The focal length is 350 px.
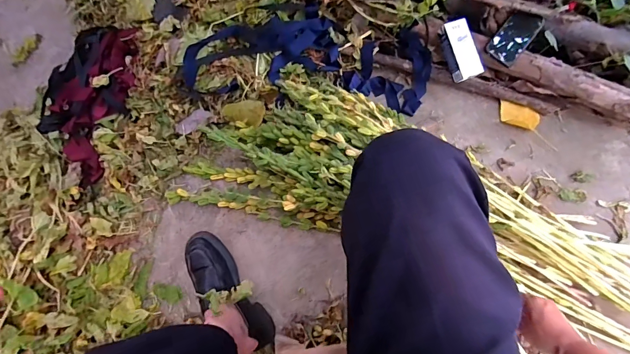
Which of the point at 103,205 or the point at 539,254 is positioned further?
the point at 103,205

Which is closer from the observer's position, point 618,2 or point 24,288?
point 24,288

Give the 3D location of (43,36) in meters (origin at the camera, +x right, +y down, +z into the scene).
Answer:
(-0.656, -0.341, 0.852)

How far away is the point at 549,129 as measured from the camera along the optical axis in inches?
31.52

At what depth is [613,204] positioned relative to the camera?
0.758 m

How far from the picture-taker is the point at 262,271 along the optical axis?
29.14 inches

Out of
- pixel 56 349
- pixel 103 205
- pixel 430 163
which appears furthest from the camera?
pixel 103 205

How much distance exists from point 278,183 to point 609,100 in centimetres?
72.7

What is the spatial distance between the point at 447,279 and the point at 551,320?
0.279 m

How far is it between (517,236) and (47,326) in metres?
0.889

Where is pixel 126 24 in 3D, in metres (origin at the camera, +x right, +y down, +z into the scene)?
(-0.410, -0.333, 0.764)

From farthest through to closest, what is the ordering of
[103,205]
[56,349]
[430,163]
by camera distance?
[103,205] > [56,349] > [430,163]

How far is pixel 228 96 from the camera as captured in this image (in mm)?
763

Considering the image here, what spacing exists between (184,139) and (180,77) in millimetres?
128

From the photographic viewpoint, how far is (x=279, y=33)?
0.761m

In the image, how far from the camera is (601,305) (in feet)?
2.252

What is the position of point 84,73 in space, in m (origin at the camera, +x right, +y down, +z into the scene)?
(-0.481, -0.217, 0.738)

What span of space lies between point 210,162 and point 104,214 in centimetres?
23.1

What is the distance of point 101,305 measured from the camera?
0.693 metres

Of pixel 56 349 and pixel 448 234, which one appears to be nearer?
pixel 448 234

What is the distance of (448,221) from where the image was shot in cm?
31.8

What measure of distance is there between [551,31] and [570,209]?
401 millimetres

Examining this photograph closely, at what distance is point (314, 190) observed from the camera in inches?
26.15
